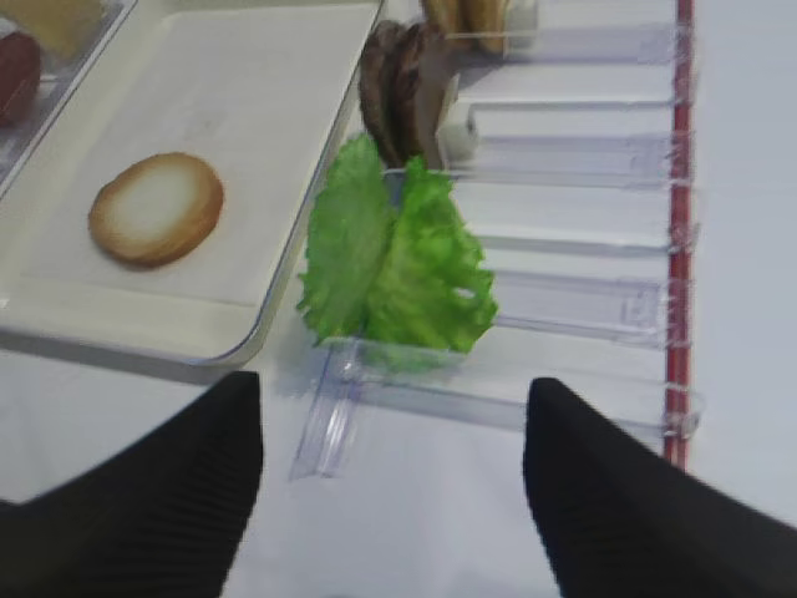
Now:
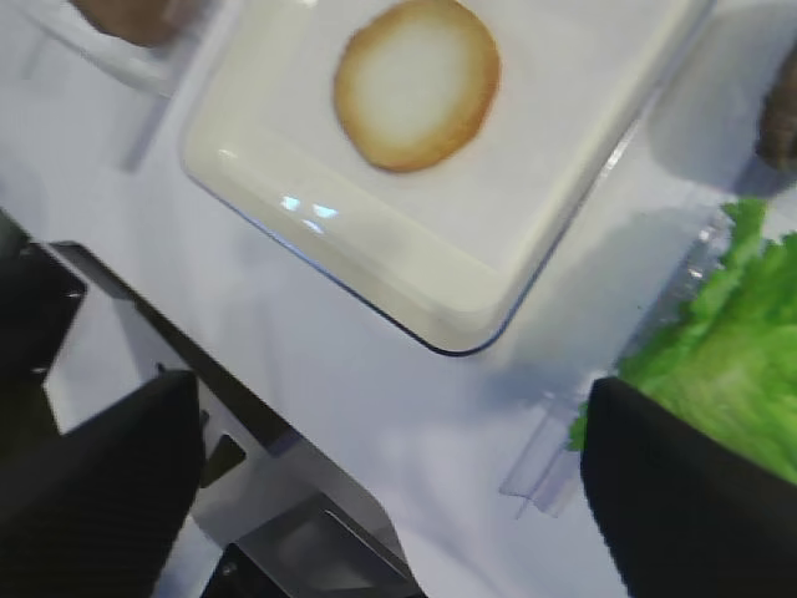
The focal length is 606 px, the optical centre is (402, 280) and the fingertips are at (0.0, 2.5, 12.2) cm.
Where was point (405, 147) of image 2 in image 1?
[156, 240]
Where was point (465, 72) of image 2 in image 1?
[194, 185]
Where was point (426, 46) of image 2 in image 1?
[164, 180]
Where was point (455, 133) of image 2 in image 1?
[195, 220]
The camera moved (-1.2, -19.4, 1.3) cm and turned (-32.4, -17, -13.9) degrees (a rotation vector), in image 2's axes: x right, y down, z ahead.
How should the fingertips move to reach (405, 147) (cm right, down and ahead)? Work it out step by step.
In image 1: (156, 240)
Lens distortion: small
Corrected for the turn = (156, 240) rotated by (32.4, 17, 13.9) degrees = (382, -194)
Parallax in y = -194 − 147 = -341 px
Pixels from centre = -194 − 280 = -474 px
Depth = (focal length × move down − pixels from centre × move ahead) / parallax = (606 × (-19.4) − (-474) × 1.3) / (-341) = (-11756.4 − (-616.2)) / (-341) = -11140.2 / (-341) = 32.7 cm
Right of the camera = (x − centre x) × depth / focal length = (405 − 402) × 32.7 / 606 = 0.2 cm
Down from the camera = (y − centre y) × depth / focal length = (147 − 280) × 32.7 / 606 = -7.2 cm
Offset = (right, down, depth) − fingertips = (0.2, -7.2, 32.7) − (0.0, 2.5, 12.2) = (0.2, -9.7, 20.5) cm
Between the fingers? no
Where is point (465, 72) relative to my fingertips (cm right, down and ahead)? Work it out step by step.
In image 1: (194, 185)
Lens distortion: small
Corrected for the turn = (194, 185) rotated by (32.4, 17, 13.9) degrees = (436, -274)
Parallax in y = -274 − 72 = -346 px
Pixels from centre = -274 − 280 = -554 px
Depth = (focal length × move down − pixels from centre × move ahead) / parallax = (606 × (-19.4) − (-554) × 1.3) / (-346) = (-11756.4 − (-720.2)) / (-346) = -11036.2 / (-346) = 31.9 cm
Right of the camera = (x − centre x) × depth / focal length = (465 − 402) × 31.9 / 606 = 3.3 cm
Down from the camera = (y − centre y) × depth / focal length = (72 − 280) × 31.9 / 606 = -10.9 cm
Offset = (right, down, depth) − fingertips = (3.3, -10.9, 31.9) − (0.0, 2.5, 12.2) = (3.3, -13.4, 19.7) cm
Between the fingers? no
